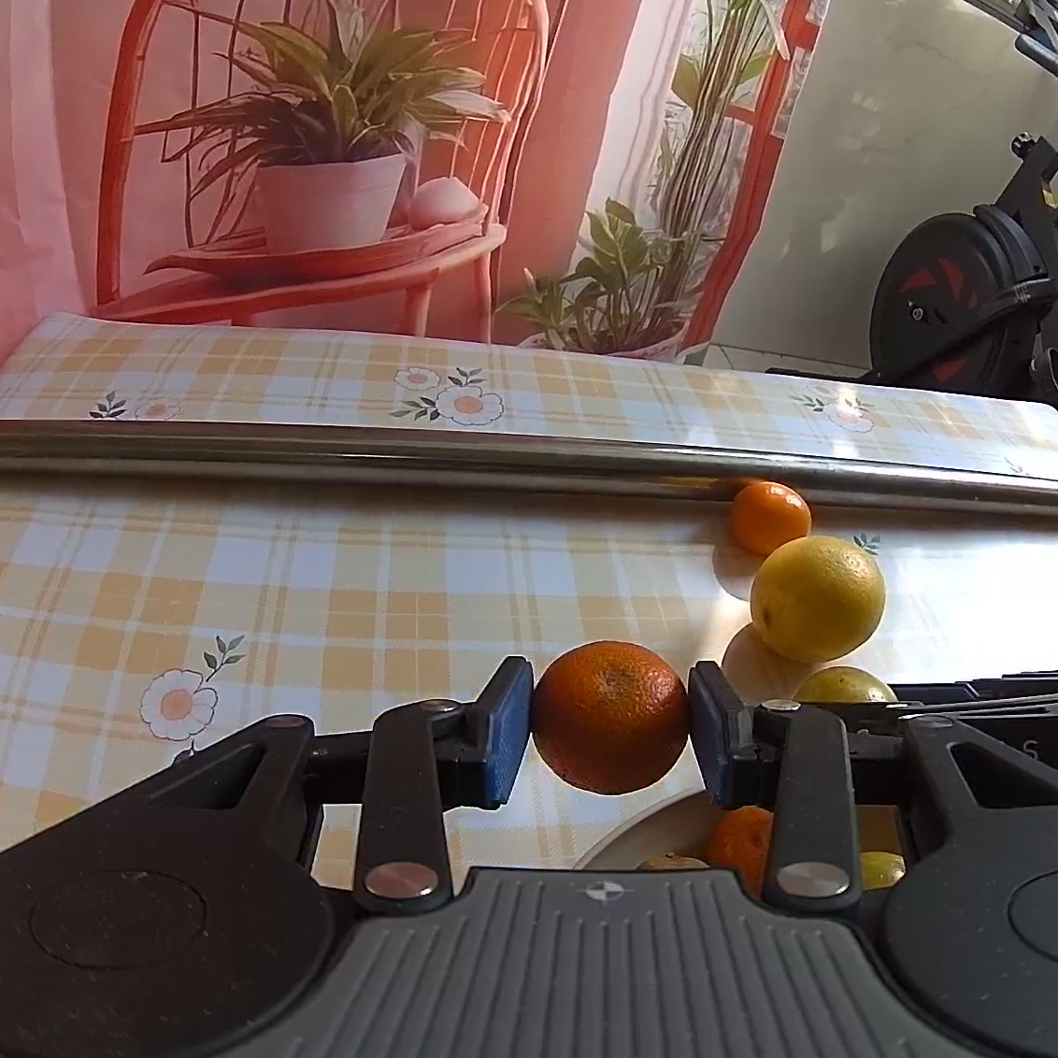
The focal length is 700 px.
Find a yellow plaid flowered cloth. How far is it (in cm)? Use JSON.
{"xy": [61, 634], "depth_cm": 21.8}
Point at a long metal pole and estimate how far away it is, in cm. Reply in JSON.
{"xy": [50, 448], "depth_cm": 26.3}
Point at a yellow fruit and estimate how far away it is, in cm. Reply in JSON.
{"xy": [819, 592], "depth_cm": 27.3}
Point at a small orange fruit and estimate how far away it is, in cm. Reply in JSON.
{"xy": [607, 705], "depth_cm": 12.9}
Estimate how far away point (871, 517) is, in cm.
39.6
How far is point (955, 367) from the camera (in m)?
1.217
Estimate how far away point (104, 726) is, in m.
0.199
